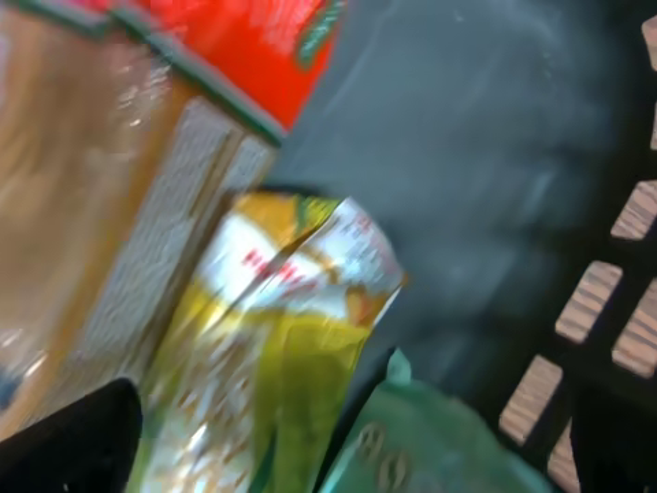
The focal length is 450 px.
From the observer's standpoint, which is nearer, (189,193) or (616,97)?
(189,193)

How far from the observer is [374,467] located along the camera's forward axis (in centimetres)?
13.9

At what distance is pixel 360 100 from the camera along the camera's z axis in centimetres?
14.8

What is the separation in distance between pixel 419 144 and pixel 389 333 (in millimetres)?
68

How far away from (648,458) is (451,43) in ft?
0.43

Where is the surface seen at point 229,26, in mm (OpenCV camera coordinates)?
(-24, -53, 108)

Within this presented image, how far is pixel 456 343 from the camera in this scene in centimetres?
16.2

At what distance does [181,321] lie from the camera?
115mm

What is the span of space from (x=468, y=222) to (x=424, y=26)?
0.224 feet

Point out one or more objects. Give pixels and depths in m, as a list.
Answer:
- red-and-tan pack (88,206): 0.106 m
- yellow packet (278,329): 0.119 m
- green packet (459,438): 0.132 m

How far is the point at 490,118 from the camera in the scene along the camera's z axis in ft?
0.50

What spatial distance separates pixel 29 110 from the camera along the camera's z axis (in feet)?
0.35

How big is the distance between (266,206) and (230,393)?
0.163ft

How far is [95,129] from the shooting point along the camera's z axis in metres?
0.10

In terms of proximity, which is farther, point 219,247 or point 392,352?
point 392,352

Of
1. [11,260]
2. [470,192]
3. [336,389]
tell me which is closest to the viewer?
[11,260]

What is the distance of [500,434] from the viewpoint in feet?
0.48

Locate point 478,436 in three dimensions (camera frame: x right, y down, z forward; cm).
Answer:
(4.6, 5.8, 13.3)
